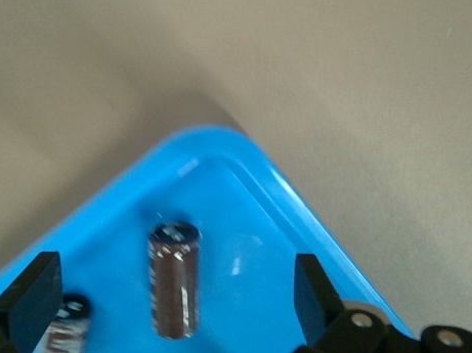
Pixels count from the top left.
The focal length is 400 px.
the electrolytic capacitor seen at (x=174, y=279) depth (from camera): 21.9 cm
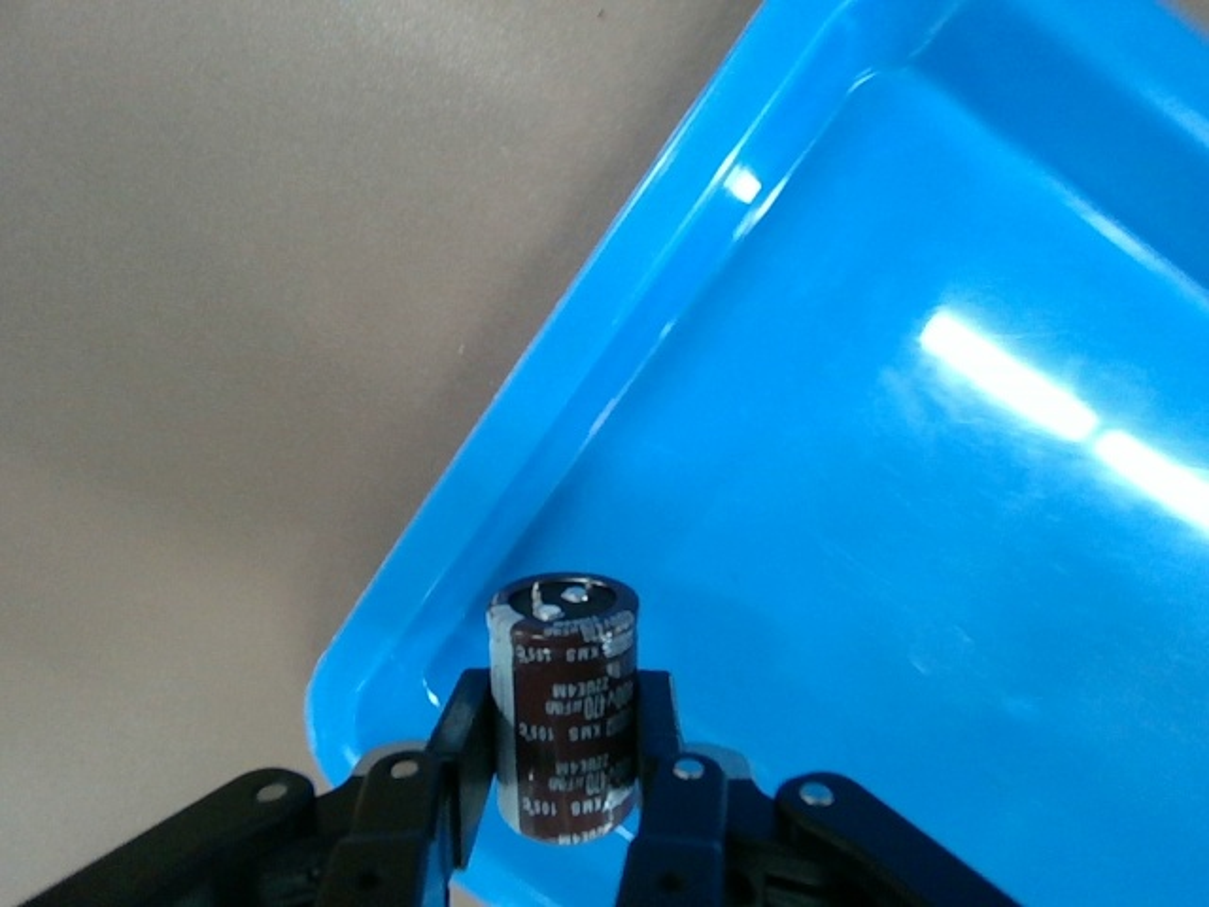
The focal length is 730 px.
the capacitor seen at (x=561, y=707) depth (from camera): 13.7 cm
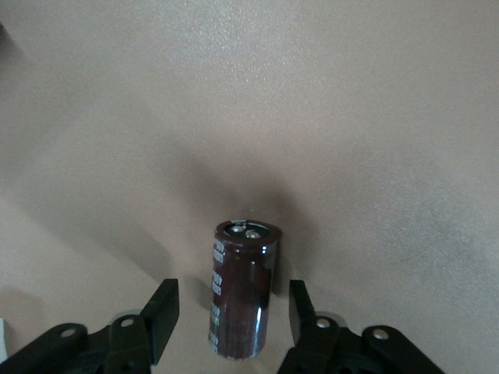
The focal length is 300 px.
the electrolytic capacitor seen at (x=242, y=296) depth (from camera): 13.9 cm
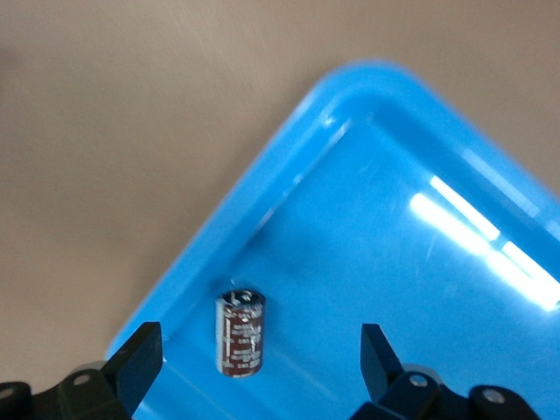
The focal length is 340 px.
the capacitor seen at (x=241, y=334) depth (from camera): 19.9 cm
